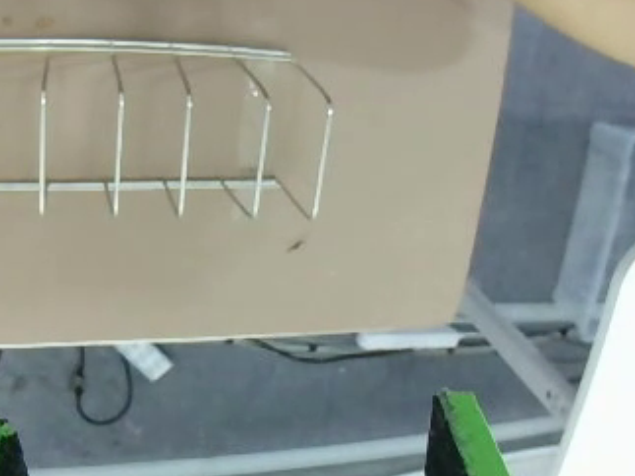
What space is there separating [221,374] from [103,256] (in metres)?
1.160

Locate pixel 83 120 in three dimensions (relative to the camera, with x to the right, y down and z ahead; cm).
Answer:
(-14.4, -7.4, 42.2)

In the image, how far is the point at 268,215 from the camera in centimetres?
48.2

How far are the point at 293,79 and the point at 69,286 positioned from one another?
0.203 m

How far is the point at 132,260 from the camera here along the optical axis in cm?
46.6

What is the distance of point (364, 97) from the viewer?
46.9 centimetres

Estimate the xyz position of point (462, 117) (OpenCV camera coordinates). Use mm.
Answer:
(104, -86, 497)

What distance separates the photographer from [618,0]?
34.5 centimetres

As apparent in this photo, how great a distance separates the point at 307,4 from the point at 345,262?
7.23 inches

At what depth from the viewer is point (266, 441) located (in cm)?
168.9

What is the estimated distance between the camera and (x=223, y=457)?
5.501 feet

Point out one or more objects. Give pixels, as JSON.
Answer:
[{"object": "wire rack", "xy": [46, 130]}]

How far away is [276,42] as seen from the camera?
17.27 inches

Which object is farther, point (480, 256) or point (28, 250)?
point (480, 256)

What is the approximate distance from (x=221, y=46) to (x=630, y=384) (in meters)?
0.533

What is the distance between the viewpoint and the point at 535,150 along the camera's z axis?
157.8cm

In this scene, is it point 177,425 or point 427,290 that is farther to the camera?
point 177,425

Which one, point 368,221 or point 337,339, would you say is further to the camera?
point 337,339
